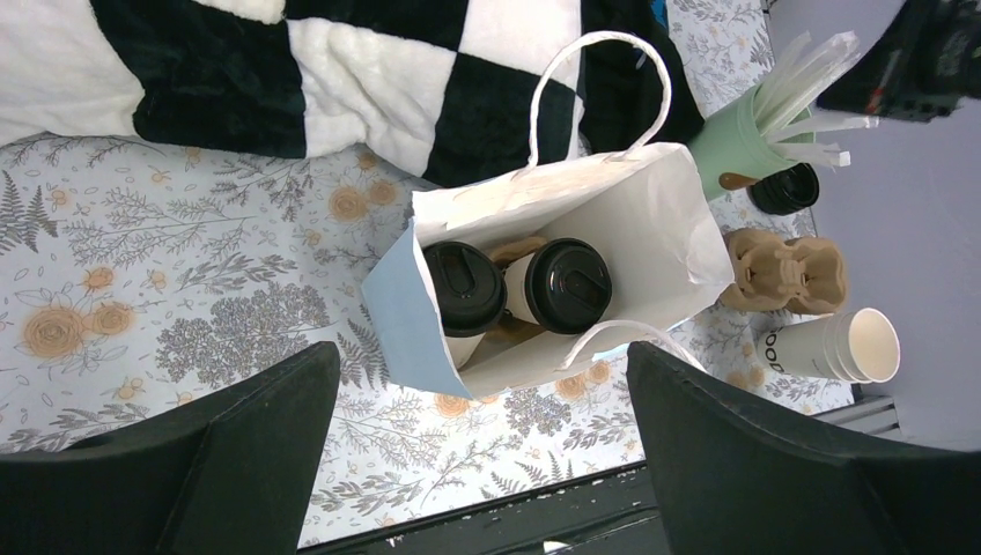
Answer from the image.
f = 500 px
Estimate the straight-line distance from the gripper tips to the round black plastic lid seen at <567, 283>. Give it in m. Round it.
0.31m.
Estimate the straight-line distance from the gripper tips to the paper bag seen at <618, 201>. Give it in m. Round it.
0.32m.
